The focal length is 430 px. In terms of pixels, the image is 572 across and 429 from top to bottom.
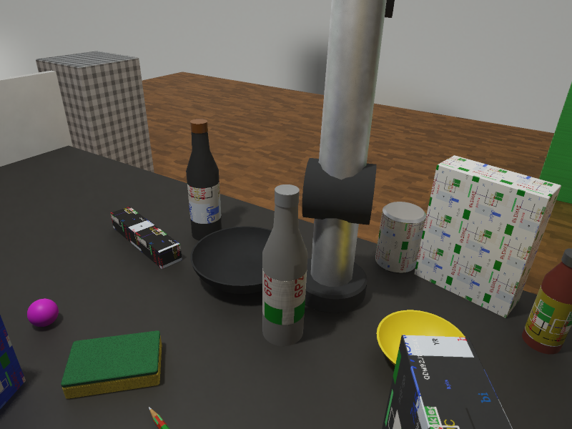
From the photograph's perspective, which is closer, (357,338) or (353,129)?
(353,129)

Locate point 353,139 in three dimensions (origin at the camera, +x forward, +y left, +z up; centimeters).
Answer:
(56.8, -8.9, 10.0)

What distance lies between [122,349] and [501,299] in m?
0.56

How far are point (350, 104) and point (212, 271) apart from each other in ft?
1.22

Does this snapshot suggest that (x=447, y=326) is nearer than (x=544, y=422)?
No

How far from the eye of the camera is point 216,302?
68.5 centimetres

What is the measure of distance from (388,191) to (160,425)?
2.55 metres

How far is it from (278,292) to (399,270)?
28.6 cm

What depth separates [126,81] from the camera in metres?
2.25

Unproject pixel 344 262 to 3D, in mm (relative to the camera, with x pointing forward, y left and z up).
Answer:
(654, -90, -72)

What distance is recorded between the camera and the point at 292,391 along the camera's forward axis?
1.779 ft

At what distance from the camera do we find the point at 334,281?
0.67 metres

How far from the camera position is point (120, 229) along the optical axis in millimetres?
849

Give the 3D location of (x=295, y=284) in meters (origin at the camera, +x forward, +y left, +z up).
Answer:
(0.560, -0.013, -0.092)

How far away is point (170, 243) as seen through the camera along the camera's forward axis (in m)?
0.77

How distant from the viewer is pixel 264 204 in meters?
2.67

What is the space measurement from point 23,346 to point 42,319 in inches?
1.63

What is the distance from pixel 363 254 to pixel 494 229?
24.8 cm

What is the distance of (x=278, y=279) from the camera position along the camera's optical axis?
55.2cm

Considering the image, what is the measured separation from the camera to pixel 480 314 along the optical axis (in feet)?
2.22

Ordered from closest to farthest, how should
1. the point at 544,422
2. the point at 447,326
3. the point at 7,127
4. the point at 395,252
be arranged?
1. the point at 544,422
2. the point at 447,326
3. the point at 395,252
4. the point at 7,127

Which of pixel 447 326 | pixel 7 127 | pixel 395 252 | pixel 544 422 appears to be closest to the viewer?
pixel 544 422
